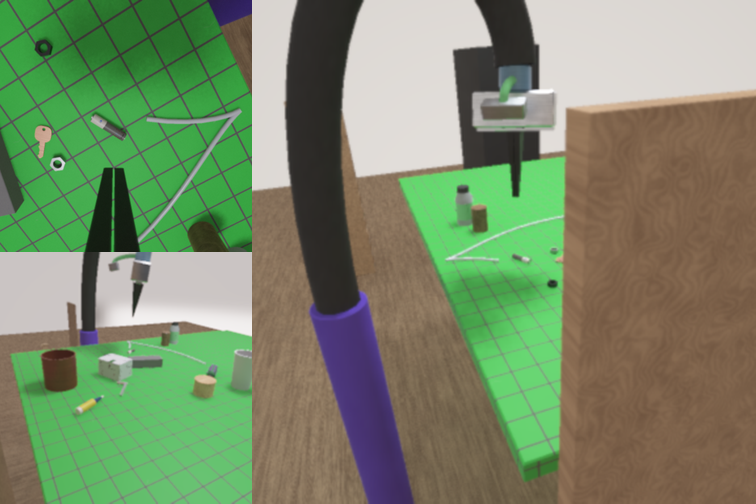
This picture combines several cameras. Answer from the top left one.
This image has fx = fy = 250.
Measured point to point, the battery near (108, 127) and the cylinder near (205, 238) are 0.174 meters apart.
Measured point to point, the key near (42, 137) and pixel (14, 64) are 0.088 meters apart.
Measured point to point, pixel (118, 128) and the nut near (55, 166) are 0.089 meters apart.
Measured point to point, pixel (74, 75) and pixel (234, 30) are 1.090 meters apart.
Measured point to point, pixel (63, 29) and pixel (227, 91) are 0.196 meters apart.
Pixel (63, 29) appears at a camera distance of 0.264 meters.
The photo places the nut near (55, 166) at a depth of 0.294 meters.
